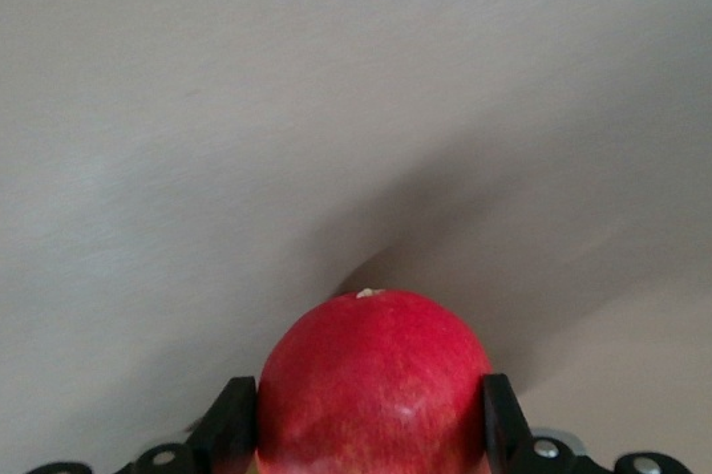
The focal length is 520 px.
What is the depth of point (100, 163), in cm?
18.6
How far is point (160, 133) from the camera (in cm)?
18.3
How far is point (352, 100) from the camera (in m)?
0.178
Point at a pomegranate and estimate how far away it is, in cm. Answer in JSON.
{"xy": [371, 438], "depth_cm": 12.5}
